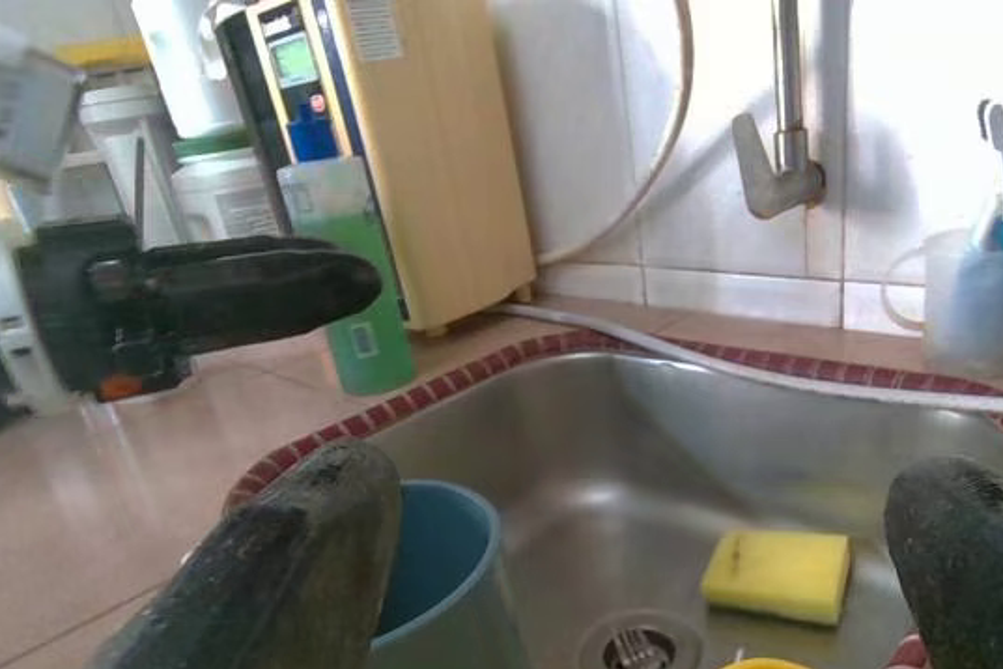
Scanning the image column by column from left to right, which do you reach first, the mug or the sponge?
the sponge
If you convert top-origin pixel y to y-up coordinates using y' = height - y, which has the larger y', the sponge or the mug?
the mug
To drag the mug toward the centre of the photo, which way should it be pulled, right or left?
left
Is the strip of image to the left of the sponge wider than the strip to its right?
yes
